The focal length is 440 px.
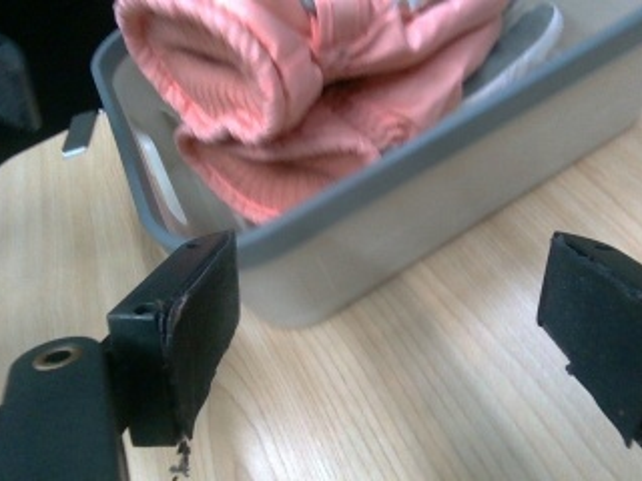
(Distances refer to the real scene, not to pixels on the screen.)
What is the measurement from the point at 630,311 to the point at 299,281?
0.123 m

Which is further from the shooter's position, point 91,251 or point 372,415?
point 91,251

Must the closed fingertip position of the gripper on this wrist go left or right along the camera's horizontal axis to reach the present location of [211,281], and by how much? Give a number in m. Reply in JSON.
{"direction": "left", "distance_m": 0.035}

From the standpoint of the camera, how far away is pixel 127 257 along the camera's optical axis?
0.276 metres

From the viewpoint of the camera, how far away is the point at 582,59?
15.4 cm

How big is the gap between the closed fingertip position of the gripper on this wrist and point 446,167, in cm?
7.5

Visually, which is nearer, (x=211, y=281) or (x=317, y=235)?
(x=211, y=281)

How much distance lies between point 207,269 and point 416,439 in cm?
13.7

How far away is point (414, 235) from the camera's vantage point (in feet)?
0.643

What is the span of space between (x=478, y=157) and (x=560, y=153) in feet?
0.214

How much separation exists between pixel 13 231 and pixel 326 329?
0.250 meters

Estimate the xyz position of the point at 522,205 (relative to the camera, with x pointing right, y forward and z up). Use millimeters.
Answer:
(106, 223, 18)

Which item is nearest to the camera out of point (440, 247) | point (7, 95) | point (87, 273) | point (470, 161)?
point (7, 95)

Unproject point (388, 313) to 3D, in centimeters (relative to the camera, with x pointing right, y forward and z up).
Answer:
(3.3, 20.9, -3.5)

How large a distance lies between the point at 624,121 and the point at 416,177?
0.148 meters

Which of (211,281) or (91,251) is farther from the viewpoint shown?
(91,251)

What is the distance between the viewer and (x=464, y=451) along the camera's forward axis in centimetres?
16.9

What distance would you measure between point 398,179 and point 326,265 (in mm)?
47

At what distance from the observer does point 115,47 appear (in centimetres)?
24.9

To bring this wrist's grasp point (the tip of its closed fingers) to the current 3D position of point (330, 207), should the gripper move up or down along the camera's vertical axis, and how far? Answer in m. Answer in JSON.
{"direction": "up", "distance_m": 0.020}

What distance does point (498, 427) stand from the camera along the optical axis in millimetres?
170

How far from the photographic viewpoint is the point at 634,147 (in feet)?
0.738

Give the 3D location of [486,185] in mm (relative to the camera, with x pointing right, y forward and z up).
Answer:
(76, 195, 25)

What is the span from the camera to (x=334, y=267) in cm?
18.0

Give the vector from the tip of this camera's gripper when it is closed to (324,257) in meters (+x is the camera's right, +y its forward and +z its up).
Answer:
(-0.014, 0.060, 0.002)

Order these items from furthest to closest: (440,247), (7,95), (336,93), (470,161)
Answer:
(440,247), (336,93), (470,161), (7,95)

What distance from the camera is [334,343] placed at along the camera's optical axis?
209mm
